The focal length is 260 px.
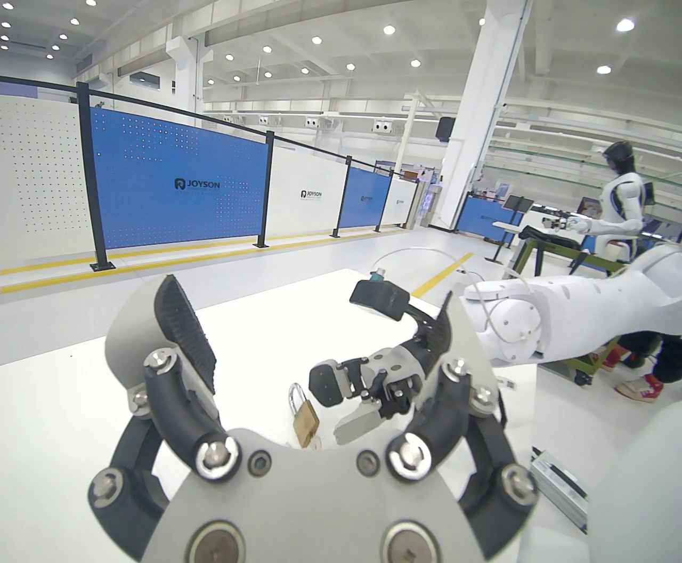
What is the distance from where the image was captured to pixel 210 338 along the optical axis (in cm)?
45.2

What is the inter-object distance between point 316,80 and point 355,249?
17.615ft

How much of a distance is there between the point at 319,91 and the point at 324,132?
0.968 metres

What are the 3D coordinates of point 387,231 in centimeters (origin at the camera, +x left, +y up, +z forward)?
(-125.2, 103.6, 494.1)

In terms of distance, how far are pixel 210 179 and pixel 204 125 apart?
1.391ft

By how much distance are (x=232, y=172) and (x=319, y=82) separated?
18.329ft

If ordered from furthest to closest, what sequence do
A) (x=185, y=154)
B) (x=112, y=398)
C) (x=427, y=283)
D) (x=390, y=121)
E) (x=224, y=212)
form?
(x=390, y=121) → (x=427, y=283) → (x=224, y=212) → (x=185, y=154) → (x=112, y=398)

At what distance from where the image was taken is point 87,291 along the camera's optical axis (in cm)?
145.5

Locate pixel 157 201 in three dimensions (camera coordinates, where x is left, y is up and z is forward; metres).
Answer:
(1.257, 0.635, 1.888)

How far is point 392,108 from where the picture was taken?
5.730 metres

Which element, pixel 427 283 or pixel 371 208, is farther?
pixel 371 208

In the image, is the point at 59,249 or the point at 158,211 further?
the point at 158,211

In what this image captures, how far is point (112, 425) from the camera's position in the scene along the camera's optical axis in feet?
0.927

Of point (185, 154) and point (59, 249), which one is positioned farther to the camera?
point (185, 154)

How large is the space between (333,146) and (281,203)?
4495mm

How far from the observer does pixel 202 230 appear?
2.274m

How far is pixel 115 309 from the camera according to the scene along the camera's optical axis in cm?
137.8

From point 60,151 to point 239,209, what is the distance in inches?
52.74

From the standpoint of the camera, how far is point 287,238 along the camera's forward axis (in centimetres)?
329.9

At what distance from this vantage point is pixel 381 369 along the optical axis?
0.943 ft

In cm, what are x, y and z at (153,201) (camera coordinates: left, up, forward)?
(127.6, 62.9, 186.7)

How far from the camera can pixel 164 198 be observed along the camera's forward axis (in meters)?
1.921

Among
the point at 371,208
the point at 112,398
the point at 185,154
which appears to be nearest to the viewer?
the point at 112,398
